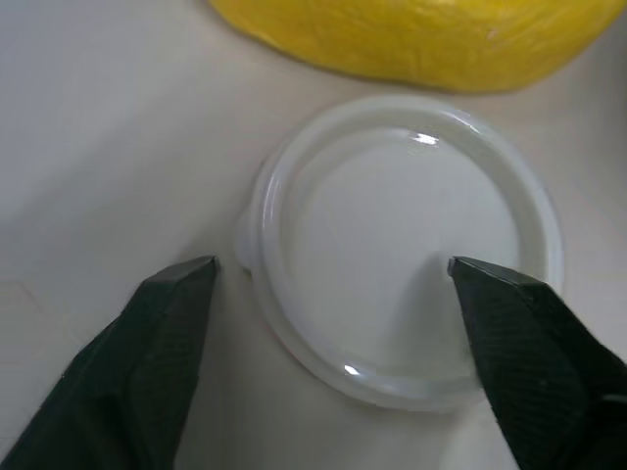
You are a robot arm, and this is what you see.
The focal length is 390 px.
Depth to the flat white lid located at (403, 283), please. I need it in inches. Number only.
4.2
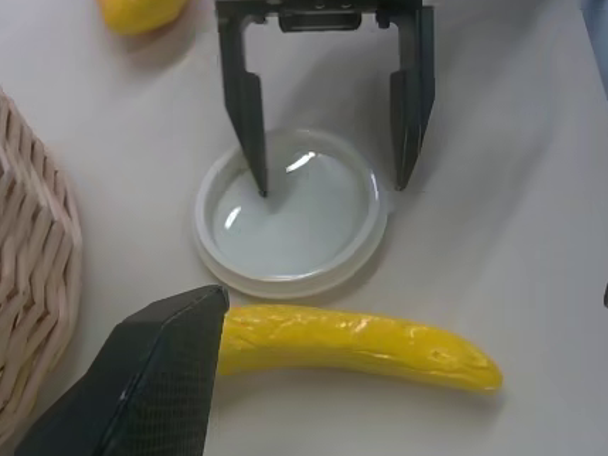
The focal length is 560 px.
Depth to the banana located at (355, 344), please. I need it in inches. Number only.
7.6
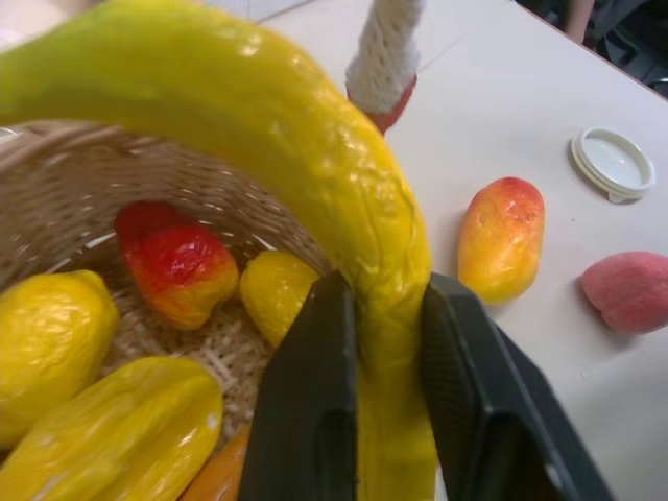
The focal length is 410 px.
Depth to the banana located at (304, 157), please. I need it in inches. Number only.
3.0
